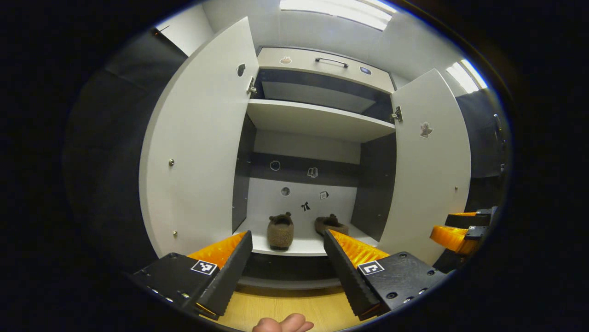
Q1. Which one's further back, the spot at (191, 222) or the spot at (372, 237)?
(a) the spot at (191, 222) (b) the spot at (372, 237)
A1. b

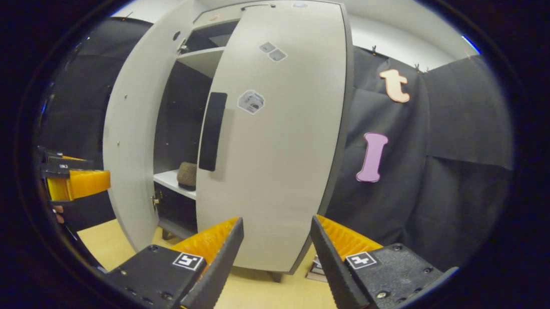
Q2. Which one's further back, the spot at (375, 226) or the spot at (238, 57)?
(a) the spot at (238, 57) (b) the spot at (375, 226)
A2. b

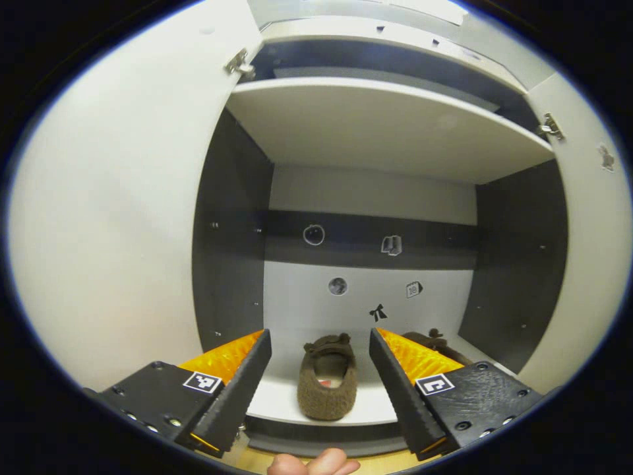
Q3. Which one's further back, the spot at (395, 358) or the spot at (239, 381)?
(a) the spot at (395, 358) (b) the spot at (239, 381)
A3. a

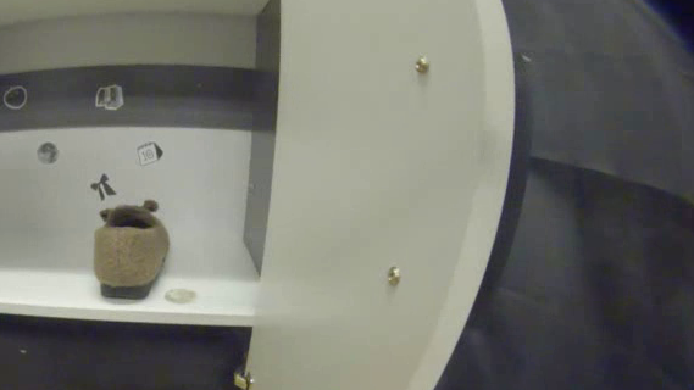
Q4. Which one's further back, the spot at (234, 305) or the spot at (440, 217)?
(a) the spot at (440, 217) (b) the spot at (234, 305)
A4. b

